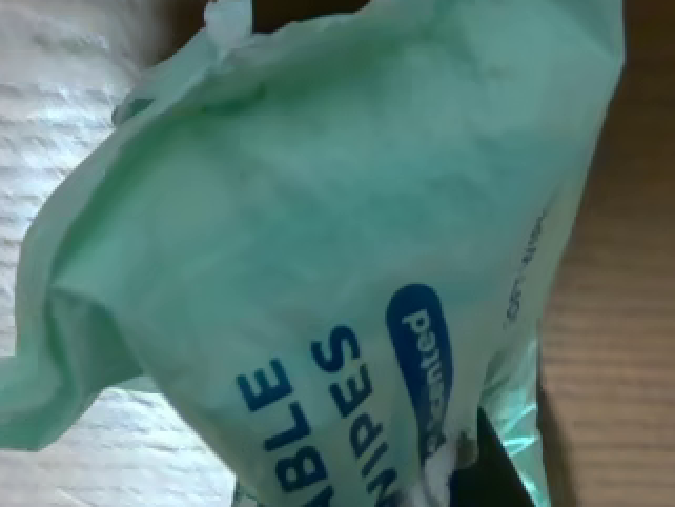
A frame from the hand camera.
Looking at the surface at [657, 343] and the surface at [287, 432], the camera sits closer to the surface at [287, 432].
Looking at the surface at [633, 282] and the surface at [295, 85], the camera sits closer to the surface at [295, 85].
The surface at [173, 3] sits 8cm from the camera.
